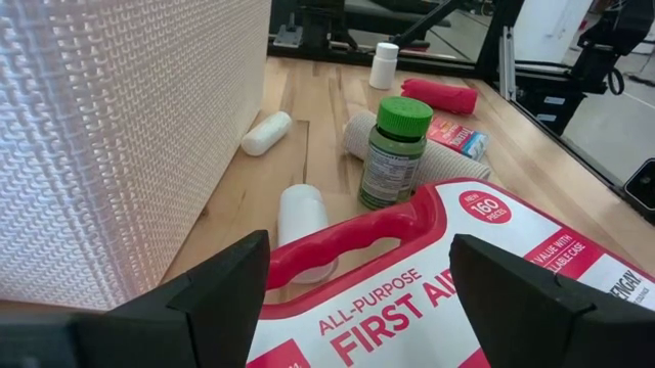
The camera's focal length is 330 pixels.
the green-capped bottle at (396, 138) forward distance from tips along the approach axis ... 9 in
